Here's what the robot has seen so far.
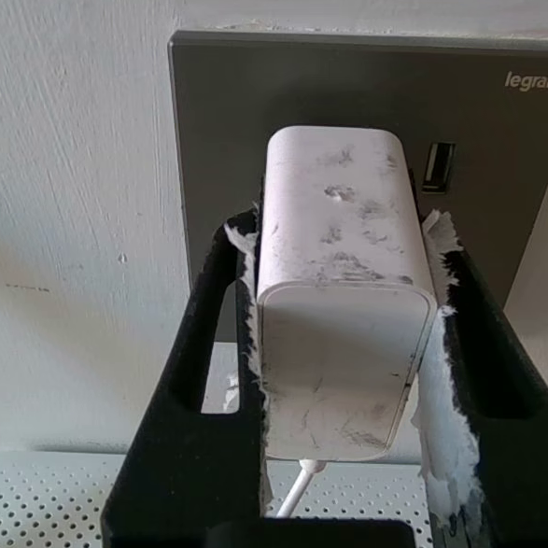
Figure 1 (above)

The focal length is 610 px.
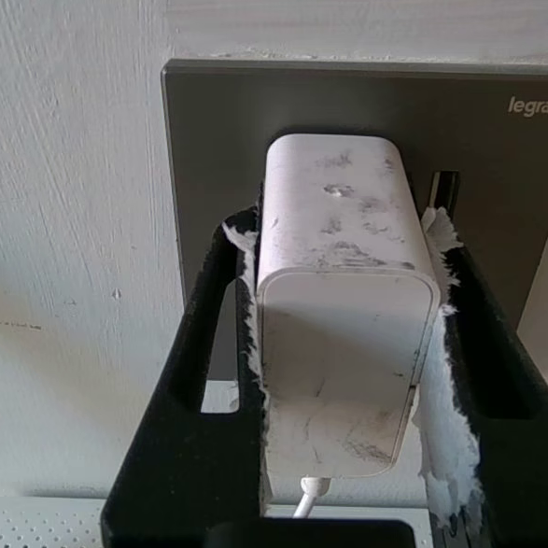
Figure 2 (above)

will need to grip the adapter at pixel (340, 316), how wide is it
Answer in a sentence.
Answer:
The adapter at pixel (340, 316) is approximately 2.9 centimetres in width.
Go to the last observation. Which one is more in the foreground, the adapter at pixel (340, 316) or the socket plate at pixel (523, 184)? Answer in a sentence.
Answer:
Measured from the camera, the closer of the adapter at pixel (340, 316) and the socket plate at pixel (523, 184) is the adapter.
